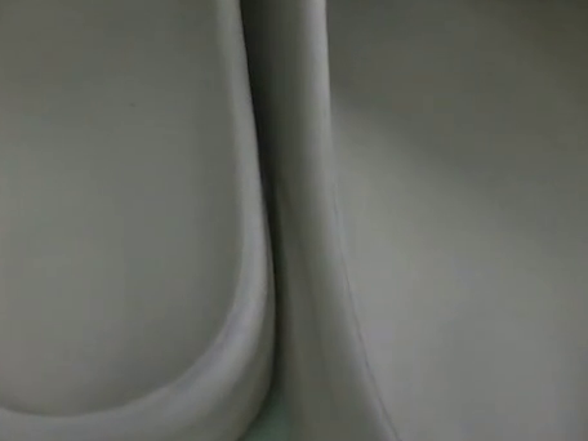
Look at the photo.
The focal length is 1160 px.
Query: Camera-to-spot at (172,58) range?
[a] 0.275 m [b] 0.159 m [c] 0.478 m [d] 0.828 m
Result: a
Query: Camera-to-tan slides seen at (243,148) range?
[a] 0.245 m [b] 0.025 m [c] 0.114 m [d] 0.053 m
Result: a
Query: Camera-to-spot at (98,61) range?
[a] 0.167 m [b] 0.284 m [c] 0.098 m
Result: b
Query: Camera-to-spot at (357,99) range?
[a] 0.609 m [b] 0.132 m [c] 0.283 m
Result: c
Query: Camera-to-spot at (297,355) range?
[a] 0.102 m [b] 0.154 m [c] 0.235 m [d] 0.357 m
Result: c
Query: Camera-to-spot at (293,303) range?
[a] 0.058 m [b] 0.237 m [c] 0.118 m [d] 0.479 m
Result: b
